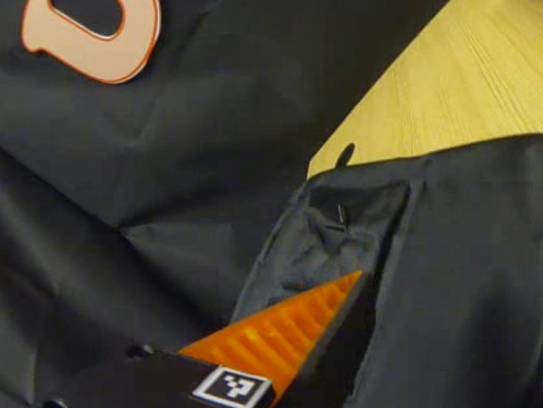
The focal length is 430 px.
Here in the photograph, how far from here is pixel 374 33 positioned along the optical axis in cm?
68.1

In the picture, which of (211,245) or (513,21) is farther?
(211,245)

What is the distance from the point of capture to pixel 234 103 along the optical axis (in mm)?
814

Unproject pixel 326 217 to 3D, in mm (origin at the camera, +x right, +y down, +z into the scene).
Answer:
(65, 18, 496)

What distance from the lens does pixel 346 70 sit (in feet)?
2.45

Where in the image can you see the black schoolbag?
(472, 291)

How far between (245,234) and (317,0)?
0.68 metres

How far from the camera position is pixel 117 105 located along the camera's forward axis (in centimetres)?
82.1

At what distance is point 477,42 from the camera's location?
43.4 centimetres

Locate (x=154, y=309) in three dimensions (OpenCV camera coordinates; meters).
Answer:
(-0.320, 0.303, 1.018)

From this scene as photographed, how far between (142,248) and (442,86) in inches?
35.17

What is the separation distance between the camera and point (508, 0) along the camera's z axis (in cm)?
40.2

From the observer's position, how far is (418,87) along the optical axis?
547mm

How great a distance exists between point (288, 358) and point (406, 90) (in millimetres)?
570

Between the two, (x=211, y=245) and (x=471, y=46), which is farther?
(x=211, y=245)

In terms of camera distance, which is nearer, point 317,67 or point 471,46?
point 471,46

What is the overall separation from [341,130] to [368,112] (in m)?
0.10

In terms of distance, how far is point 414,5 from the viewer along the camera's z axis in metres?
0.63
